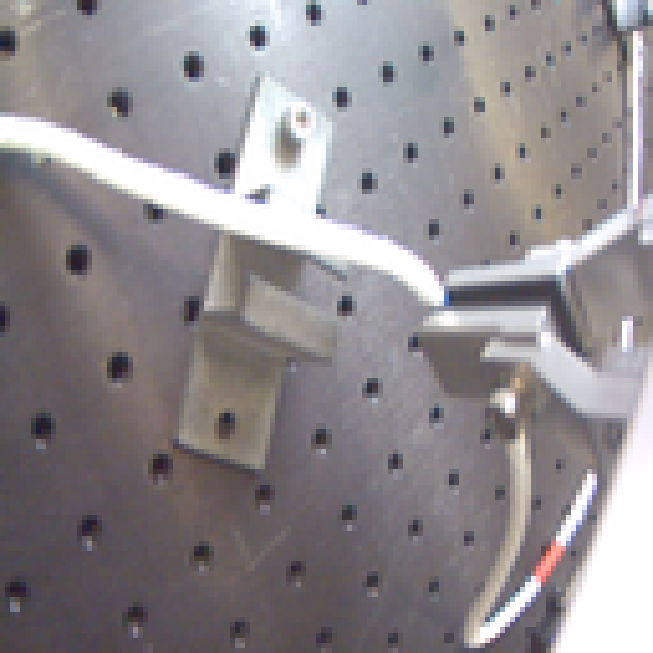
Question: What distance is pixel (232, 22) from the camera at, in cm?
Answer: 15.3 centimetres

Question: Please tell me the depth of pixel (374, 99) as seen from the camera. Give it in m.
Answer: 0.187 metres

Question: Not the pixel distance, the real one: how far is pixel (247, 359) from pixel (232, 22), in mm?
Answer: 78 millimetres

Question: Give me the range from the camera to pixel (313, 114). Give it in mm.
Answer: 161 millimetres

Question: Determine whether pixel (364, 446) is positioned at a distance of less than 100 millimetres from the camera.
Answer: no

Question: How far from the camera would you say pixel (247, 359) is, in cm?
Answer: 15.5 centimetres

